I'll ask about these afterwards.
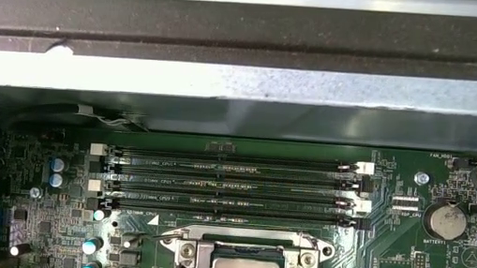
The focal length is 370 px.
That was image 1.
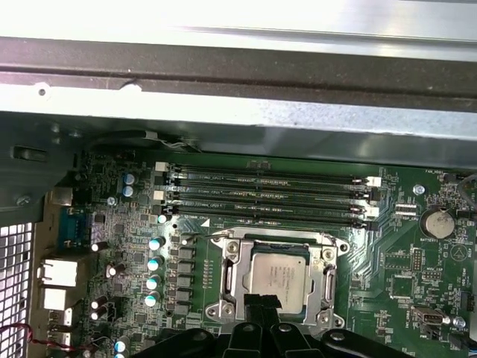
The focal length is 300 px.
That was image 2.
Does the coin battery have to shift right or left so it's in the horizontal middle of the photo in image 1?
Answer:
left
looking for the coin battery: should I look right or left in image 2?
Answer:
right
